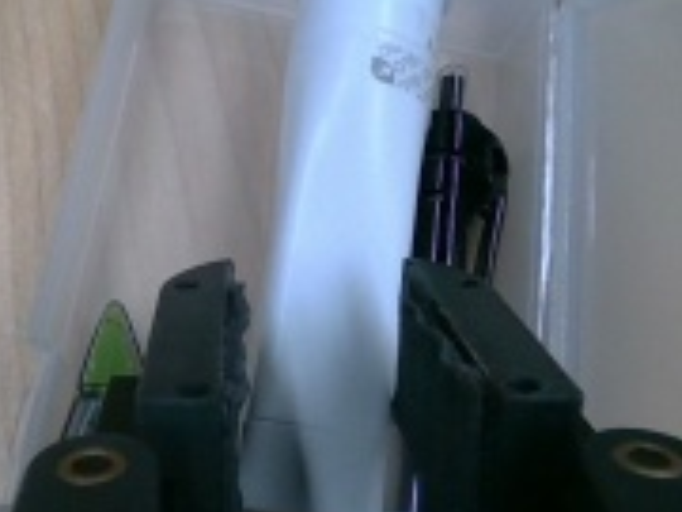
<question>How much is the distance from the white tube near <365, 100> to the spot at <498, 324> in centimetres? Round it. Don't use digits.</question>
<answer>five centimetres</answer>
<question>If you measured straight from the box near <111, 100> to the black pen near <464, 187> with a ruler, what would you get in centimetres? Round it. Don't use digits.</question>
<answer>six centimetres</answer>
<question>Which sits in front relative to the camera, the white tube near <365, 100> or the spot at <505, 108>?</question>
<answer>the white tube near <365, 100></answer>
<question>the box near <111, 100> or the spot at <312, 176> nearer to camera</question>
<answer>the spot at <312, 176></answer>
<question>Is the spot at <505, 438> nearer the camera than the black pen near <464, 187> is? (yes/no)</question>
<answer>yes</answer>
